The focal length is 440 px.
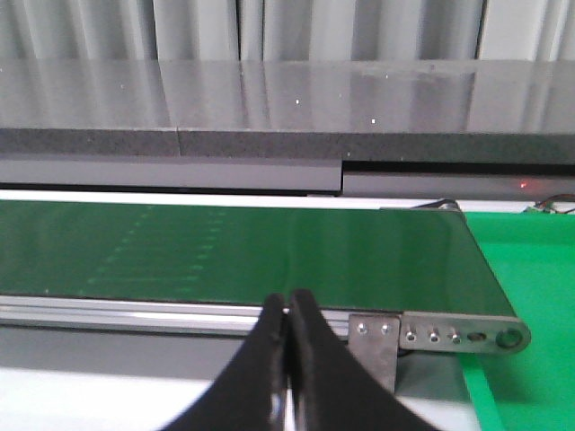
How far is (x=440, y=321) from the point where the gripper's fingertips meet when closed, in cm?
19.6

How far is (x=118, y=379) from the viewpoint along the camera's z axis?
33.5 centimetres

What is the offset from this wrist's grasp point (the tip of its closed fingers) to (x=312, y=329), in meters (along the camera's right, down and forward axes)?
(0.004, -0.006, -0.026)

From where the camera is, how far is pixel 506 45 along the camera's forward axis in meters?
1.02

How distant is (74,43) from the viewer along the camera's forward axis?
114.5 cm

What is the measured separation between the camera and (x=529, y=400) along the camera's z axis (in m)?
0.30

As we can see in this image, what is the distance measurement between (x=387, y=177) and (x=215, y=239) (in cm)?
29.7

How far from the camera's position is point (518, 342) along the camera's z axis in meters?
0.28

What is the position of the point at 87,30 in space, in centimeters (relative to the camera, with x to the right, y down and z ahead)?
(-49.7, -43.0, 108.4)

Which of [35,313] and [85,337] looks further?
[85,337]

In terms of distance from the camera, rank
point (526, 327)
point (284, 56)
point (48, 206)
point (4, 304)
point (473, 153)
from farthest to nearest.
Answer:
point (284, 56), point (473, 153), point (48, 206), point (4, 304), point (526, 327)

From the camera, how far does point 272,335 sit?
0.295 ft

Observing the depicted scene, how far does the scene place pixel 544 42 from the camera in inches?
39.67

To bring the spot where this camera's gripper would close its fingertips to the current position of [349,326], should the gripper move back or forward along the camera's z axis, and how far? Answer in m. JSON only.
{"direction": "forward", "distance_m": 0.177}

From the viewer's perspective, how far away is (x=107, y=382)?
33.2cm

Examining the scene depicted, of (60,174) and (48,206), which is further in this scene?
(60,174)

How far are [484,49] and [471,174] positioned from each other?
1.957 feet

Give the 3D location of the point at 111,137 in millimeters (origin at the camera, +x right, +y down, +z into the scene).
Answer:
(-240, -92, 592)

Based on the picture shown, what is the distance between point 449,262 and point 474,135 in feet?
0.87

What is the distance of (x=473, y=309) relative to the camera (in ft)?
0.95

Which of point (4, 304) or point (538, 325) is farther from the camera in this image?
point (538, 325)

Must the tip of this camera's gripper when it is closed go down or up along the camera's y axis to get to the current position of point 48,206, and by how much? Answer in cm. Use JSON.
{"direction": "up", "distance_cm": 3.1}

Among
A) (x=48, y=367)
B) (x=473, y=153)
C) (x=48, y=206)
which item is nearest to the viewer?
(x=48, y=367)

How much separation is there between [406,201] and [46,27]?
3.339 feet

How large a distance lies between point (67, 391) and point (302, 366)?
313 millimetres

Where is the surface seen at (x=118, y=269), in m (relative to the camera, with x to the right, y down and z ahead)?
(-0.134, 0.049, 0.343)

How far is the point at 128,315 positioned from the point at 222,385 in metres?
0.27
